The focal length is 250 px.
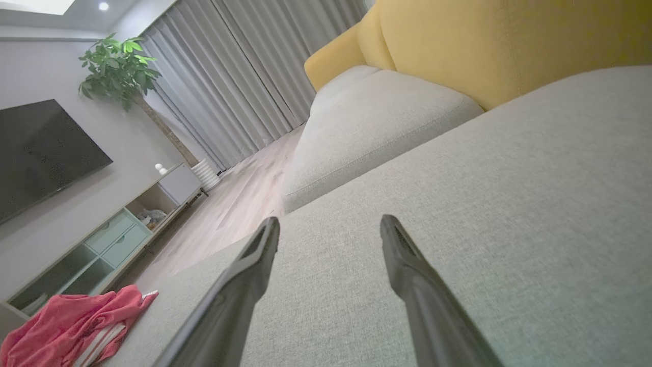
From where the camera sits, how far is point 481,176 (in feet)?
0.87

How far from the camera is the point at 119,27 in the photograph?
3.07 meters

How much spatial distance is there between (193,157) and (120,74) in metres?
1.13

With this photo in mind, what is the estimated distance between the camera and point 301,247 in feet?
1.08

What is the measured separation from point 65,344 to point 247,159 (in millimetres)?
3543

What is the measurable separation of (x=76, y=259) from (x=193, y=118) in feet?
8.23

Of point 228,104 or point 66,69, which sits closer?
point 66,69

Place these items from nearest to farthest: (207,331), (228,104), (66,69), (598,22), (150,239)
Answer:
(207,331), (598,22), (150,239), (66,69), (228,104)

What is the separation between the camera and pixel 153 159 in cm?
300.1

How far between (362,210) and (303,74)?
3530 millimetres

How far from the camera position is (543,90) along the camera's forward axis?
1.221ft

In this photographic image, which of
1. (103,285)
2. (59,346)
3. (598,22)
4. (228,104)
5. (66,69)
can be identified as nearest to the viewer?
(59,346)

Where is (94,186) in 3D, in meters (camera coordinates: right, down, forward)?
(-2.159, -0.162, 2.277)

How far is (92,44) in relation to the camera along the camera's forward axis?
2.84 m

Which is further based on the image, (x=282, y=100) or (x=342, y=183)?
(x=282, y=100)

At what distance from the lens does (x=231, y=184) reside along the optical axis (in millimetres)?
2948

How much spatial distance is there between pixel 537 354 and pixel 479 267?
63 mm

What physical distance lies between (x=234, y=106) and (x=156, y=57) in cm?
116.4

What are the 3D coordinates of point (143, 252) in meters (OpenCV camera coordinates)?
(-1.885, 0.500, 2.559)

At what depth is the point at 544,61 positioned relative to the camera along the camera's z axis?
439mm

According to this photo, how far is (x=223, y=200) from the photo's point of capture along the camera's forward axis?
8.271ft

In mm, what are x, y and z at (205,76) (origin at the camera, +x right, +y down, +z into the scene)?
(-1660, -1751, 3396)

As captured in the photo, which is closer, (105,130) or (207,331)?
(207,331)
